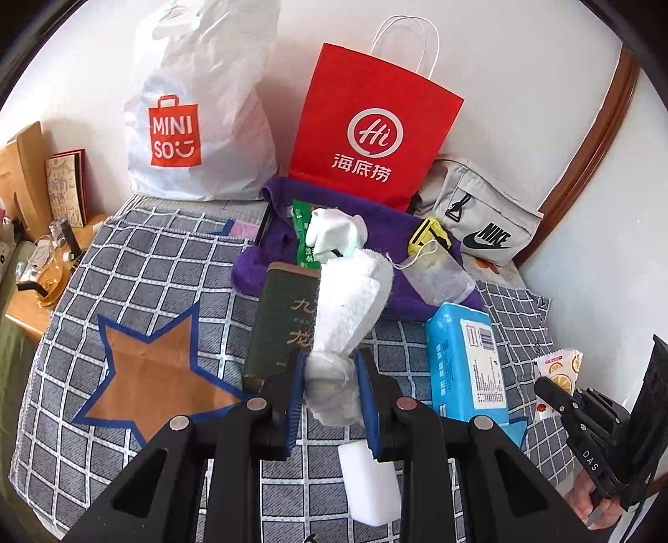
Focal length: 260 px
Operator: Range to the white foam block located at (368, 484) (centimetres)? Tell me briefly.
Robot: 16.0 cm.
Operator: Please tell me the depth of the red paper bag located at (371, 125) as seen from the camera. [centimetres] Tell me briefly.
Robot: Somewhere near 32.2 cm.
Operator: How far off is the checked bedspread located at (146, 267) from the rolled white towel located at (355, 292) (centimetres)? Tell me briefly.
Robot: approx 27.9 cm
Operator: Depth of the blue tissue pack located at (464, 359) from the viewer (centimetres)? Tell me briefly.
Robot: Approximately 25.3 cm.
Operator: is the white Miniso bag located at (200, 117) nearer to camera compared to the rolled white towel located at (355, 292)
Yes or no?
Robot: no
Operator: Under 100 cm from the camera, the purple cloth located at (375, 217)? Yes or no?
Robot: yes
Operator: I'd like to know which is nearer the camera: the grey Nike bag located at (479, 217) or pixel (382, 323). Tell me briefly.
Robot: Should be pixel (382, 323).
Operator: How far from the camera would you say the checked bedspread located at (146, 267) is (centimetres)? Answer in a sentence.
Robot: The camera is 26.1 cm from the checked bedspread located at (146, 267).
